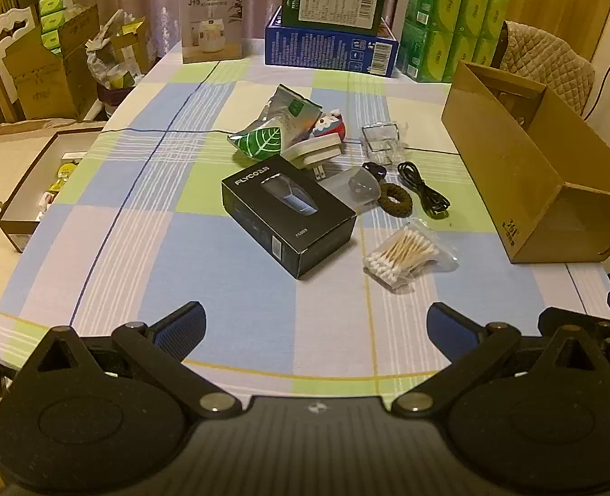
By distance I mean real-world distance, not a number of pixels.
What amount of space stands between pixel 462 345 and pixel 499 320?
10.53 inches

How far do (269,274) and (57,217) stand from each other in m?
0.295

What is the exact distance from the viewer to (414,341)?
30.1 cm

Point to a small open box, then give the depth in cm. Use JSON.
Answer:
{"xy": [39, 195], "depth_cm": 67.8}

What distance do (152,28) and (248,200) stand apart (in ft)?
5.413

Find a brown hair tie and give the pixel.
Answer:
(395, 198)

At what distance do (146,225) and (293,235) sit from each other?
0.180 meters

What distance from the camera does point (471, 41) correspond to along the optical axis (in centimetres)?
61.9

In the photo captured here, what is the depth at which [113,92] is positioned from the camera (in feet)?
3.330

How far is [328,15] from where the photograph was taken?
56.2cm

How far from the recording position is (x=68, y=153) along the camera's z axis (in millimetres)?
779

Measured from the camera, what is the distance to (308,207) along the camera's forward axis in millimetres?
336

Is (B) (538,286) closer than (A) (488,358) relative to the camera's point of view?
No

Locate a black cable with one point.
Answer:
[426, 190]

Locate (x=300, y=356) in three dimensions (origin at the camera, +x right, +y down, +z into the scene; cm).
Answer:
(-0.5, 9.5, 28.6)

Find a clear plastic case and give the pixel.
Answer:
(381,140)

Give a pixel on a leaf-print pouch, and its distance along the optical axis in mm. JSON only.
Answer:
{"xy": [260, 142], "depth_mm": 429}

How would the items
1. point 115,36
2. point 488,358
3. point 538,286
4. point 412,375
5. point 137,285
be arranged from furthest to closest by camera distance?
1. point 115,36
2. point 538,286
3. point 137,285
4. point 412,375
5. point 488,358

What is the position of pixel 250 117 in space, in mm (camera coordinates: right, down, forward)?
(-90, -211, 518)

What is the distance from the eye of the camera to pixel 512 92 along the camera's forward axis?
0.502 metres

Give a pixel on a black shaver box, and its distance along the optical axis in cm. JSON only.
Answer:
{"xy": [288, 215], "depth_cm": 32.8}

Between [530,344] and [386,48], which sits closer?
[530,344]

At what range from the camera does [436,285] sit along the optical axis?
344 millimetres
